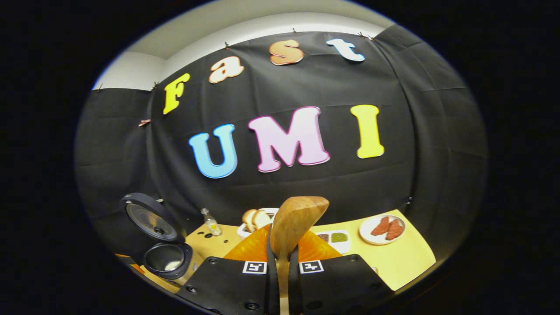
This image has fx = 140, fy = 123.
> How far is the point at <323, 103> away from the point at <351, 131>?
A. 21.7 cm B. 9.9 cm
A.
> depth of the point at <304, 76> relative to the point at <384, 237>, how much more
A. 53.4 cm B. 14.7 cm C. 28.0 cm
C.
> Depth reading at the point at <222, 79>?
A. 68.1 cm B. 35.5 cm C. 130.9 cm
A.
